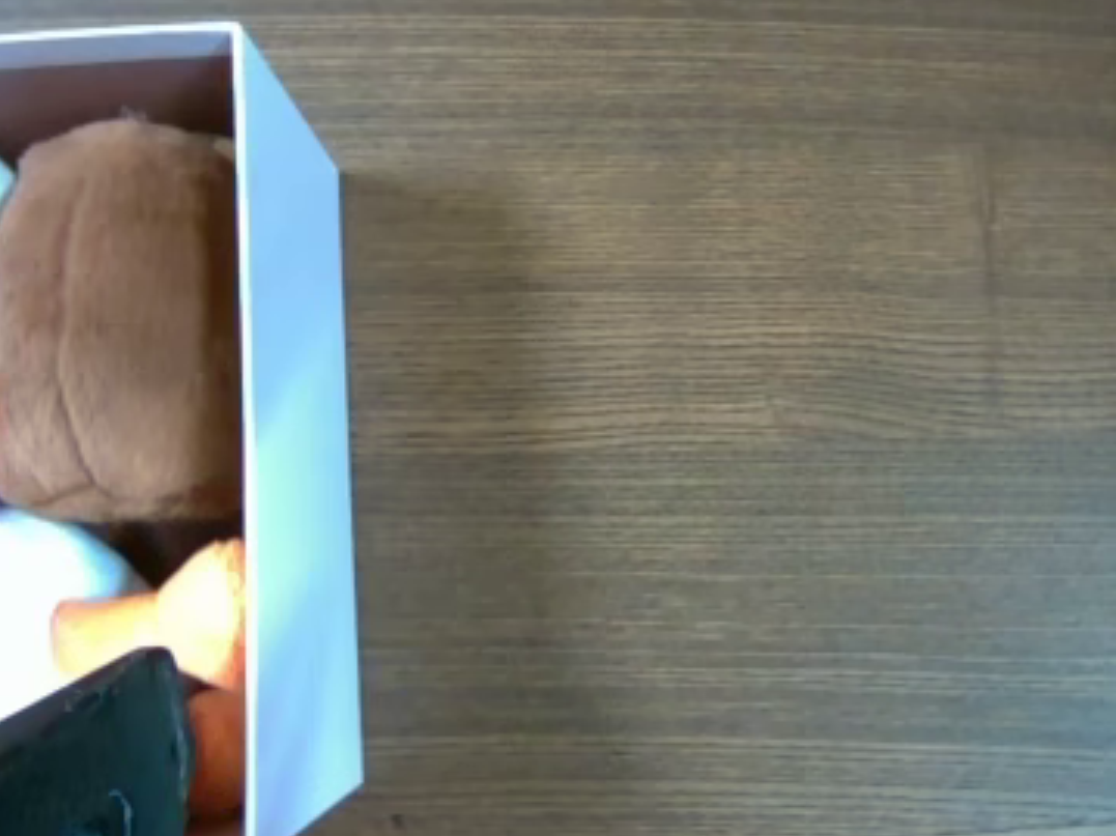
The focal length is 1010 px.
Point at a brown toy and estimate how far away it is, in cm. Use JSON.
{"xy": [107, 337], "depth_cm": 23.1}
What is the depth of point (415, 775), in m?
0.288
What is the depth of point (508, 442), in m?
0.313
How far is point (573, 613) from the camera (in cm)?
30.3
